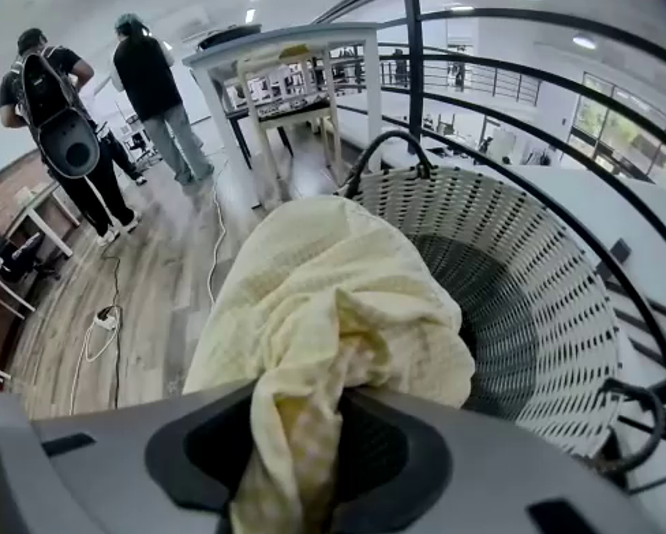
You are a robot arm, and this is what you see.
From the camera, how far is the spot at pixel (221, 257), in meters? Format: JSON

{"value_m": 0.809}

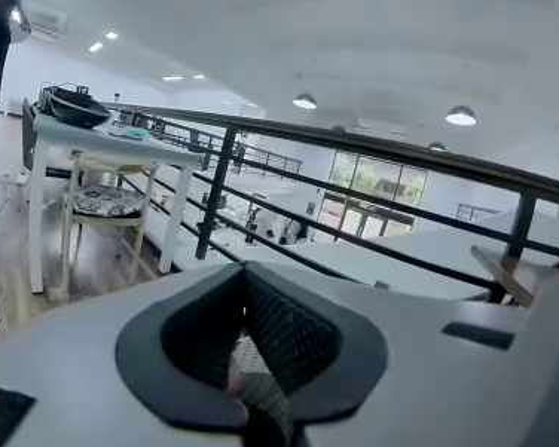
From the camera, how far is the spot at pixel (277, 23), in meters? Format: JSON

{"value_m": 3.236}

